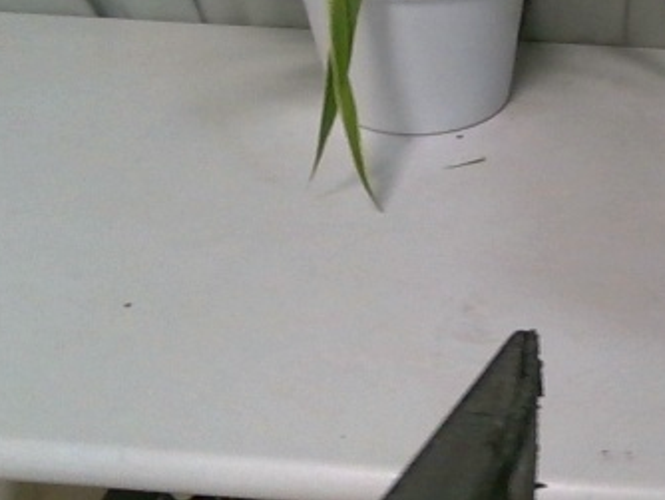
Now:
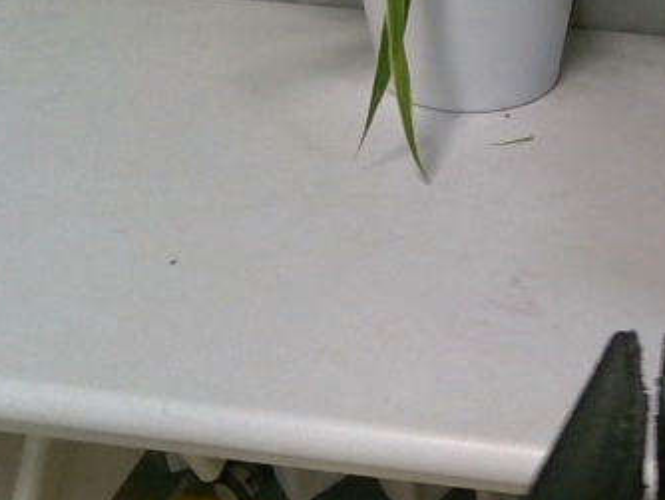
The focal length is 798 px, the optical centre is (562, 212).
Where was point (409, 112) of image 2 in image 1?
[357, 143]
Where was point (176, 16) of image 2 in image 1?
[125, 44]
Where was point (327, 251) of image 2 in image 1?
[282, 286]
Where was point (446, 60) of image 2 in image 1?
[396, 86]
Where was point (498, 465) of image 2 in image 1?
hidden
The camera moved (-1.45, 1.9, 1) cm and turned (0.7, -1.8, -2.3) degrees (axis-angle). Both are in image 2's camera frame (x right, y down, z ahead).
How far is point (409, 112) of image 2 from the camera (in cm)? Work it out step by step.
Match in image 1: (357, 143)
Lens distortion: small
Without the rotation = (357, 143) rotated by (-0.7, 1.8, 2.3) degrees = (386, 146)
Disparity in y = 146 - 112 = 34 px
Pixels from centre = 146 - 212 = -66 px
Depth = (focal length · move down - pixels from centre · move ahead) / disparity = (798 · 1.9 - (-66) · 1) / 34 = (1516.2 - (-66)) / 34 = 1582.2 / 34 = 46.5 cm
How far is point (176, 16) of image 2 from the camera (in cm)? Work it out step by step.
Match in image 1: (125, 44)
Lens distortion: small
Without the rotation = (125, 44) rotated by (-0.7, 1.8, 2.3) degrees = (165, 40)
Disparity in y = 40 - 16 = 24 px
Pixels from centre = 40 - 212 = -172 px
Depth = (focal length · move down - pixels from centre · move ahead) / disparity = (798 · 1.9 - (-172) · 1) / 24 = (1516.2 - (-172)) / 24 = 1688.2 / 24 = 70.3 cm
